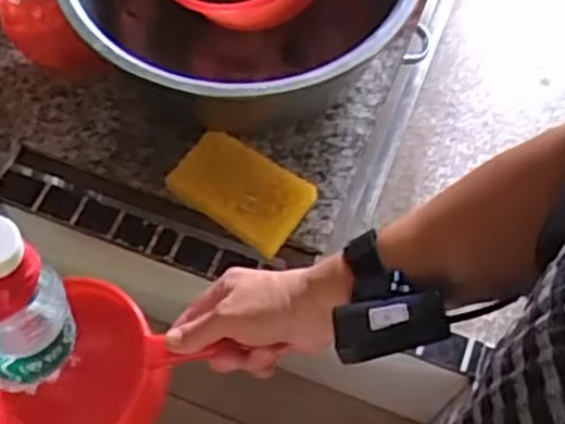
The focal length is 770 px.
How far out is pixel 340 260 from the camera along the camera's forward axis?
1.744 feet

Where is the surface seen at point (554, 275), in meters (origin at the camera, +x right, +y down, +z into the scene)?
(0.108, 0.025, 0.305)

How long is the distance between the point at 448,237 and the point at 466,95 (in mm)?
1451

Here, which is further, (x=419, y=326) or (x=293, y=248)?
(x=293, y=248)

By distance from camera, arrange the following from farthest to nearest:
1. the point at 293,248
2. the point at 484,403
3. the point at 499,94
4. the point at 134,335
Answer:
1. the point at 499,94
2. the point at 293,248
3. the point at 134,335
4. the point at 484,403

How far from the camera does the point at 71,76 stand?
819 mm

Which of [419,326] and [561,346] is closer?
[561,346]

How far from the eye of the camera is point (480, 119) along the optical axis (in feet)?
5.956

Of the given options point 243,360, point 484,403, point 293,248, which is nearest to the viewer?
point 484,403

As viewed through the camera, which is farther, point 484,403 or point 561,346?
point 484,403

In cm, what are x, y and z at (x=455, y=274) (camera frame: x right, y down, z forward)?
(11.0, 4.0, 49.2)

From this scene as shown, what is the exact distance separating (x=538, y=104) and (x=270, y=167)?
1.285 m

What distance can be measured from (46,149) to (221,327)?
1.118ft

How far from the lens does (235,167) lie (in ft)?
2.477

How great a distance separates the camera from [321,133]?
2.630 feet

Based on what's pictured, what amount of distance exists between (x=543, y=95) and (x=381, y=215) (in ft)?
1.863

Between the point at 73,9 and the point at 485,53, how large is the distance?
1.469m

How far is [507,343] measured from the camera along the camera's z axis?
1.021 ft

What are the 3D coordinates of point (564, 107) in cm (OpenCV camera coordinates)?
(67.7, -25.2, 184.8)

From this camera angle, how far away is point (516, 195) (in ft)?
1.520

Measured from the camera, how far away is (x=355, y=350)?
482 millimetres

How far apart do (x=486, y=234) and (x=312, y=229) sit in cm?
28.7

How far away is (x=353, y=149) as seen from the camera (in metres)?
0.789
